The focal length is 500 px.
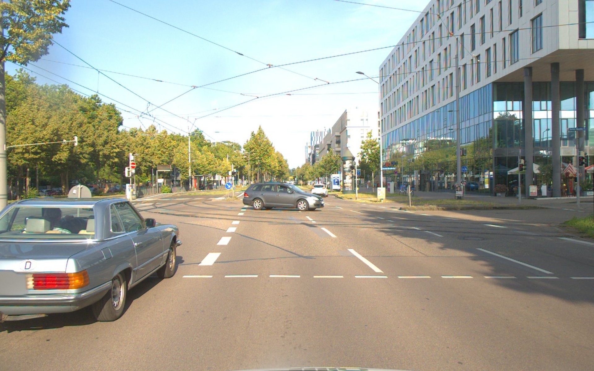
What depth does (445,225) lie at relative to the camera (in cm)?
1685

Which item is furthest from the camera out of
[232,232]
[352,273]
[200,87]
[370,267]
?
[200,87]

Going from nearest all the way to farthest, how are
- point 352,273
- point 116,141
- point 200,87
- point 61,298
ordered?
point 61,298 → point 352,273 → point 200,87 → point 116,141

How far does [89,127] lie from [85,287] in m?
74.8

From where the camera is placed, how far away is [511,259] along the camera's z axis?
9.83 metres

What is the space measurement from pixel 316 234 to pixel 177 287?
23.8 feet

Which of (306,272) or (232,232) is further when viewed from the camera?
(232,232)

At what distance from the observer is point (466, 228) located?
16199mm

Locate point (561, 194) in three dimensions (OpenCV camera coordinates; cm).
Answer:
(2228, 99, 4291)

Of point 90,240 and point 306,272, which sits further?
point 306,272

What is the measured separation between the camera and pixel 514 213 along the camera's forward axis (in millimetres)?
24722

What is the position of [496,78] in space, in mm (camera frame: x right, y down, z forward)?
(18653, -9474, 47844)

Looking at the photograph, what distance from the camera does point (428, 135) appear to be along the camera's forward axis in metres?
71.1

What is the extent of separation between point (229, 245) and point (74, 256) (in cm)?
729

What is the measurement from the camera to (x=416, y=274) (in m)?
8.27

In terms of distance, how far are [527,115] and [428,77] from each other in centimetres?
2978

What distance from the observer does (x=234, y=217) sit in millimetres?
21847

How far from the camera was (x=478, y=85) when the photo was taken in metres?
52.5

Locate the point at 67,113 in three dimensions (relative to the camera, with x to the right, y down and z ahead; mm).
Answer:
(-30119, -8502, 64222)

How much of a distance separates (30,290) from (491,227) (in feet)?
48.6

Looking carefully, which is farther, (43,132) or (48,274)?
(43,132)

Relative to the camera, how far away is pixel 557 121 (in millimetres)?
41120

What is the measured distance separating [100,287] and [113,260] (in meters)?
0.55
